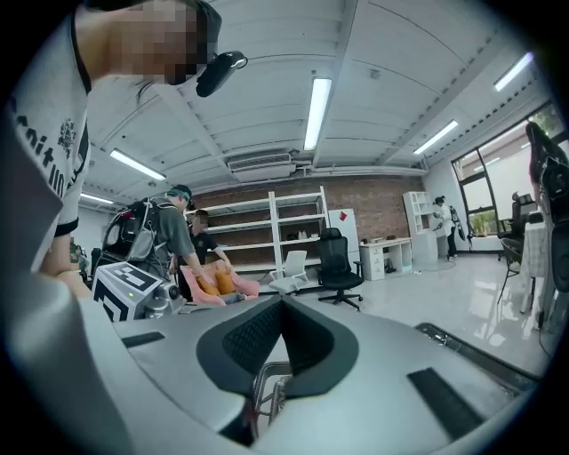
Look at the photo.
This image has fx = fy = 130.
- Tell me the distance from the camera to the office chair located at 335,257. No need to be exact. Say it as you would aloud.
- five feet
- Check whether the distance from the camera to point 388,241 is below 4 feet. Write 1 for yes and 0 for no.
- 0
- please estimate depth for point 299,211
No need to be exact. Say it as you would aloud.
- seven feet
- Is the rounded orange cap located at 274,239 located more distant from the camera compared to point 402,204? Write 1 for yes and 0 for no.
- not found
